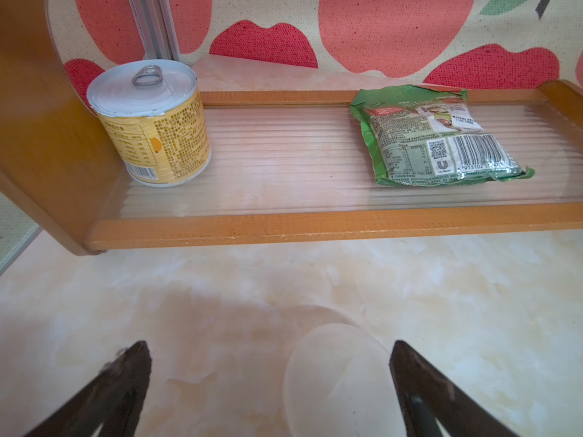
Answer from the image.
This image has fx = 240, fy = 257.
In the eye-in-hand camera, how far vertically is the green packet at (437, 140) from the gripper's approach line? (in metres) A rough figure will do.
up by 0.05

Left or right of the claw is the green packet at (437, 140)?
right

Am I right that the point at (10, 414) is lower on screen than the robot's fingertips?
yes

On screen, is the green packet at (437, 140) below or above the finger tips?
above

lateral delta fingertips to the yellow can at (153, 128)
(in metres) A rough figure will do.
left by 0.08

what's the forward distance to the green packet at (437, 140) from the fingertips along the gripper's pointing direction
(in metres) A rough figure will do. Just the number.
0.15

